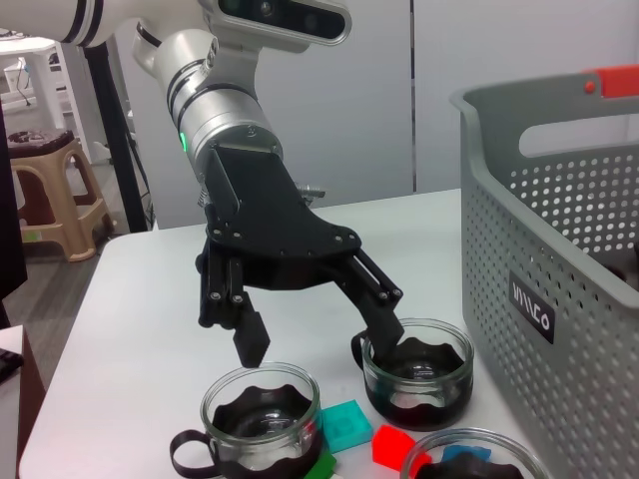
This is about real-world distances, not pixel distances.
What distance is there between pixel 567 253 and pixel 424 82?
1.950ft

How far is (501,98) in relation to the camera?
46.8 centimetres

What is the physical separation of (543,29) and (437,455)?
26.16 inches

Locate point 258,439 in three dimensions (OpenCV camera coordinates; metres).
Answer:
(-0.039, 0.114, 0.354)

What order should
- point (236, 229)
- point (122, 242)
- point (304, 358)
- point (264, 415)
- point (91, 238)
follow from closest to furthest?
1. point (236, 229)
2. point (264, 415)
3. point (304, 358)
4. point (122, 242)
5. point (91, 238)

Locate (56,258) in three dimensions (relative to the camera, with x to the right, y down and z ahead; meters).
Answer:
(-1.042, 0.061, 2.366)

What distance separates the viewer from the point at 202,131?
0.406m

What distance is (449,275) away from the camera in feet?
1.974

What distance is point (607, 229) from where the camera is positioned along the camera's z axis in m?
0.540

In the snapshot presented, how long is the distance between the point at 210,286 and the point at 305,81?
1.859 feet

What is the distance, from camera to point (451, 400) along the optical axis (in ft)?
1.301

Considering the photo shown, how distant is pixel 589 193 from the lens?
524 millimetres

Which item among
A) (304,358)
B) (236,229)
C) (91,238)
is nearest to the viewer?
(236,229)

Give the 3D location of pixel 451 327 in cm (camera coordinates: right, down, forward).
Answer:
(9.2, 6.2, 44.1)

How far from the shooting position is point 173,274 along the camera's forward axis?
653mm

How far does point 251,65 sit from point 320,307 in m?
0.240

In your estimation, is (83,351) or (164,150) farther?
(164,150)

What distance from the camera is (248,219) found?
13.51 inches

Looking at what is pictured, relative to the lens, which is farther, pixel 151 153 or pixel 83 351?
pixel 151 153

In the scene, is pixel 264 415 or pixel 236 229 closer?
pixel 236 229

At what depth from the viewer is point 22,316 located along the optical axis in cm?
199.0

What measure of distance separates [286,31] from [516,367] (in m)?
0.259

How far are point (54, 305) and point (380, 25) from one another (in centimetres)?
165.4
